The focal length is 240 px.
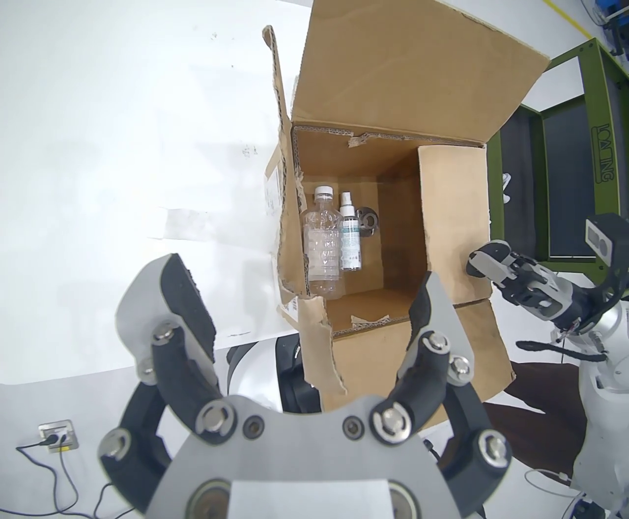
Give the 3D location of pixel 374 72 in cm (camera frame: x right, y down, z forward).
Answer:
(6.6, -18.3, 21.8)

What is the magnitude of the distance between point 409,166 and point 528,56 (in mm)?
200

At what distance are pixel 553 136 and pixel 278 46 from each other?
1232 millimetres

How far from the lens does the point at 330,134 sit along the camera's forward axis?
26.8cm

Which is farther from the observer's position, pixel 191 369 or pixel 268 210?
pixel 268 210

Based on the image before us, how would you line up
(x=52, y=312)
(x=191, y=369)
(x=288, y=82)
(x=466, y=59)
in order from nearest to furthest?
1. (x=191, y=369)
2. (x=466, y=59)
3. (x=52, y=312)
4. (x=288, y=82)

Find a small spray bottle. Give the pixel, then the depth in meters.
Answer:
(350,230), 0.387 meters

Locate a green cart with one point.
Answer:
[565, 147]

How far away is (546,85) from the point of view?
1789mm

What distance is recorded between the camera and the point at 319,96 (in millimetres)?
227

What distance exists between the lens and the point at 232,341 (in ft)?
1.252

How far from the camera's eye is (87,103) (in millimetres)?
299

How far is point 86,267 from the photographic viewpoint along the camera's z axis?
0.310 meters

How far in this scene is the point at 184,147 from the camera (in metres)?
0.347

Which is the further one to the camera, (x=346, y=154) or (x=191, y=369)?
(x=346, y=154)

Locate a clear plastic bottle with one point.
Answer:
(321, 240)

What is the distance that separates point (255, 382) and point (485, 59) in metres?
0.810

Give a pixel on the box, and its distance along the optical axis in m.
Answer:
(400, 216), 0.452 m

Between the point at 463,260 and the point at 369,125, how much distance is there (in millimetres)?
230

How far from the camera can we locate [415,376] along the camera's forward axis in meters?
0.072

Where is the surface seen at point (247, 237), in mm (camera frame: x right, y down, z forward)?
(-96, -40, 384)
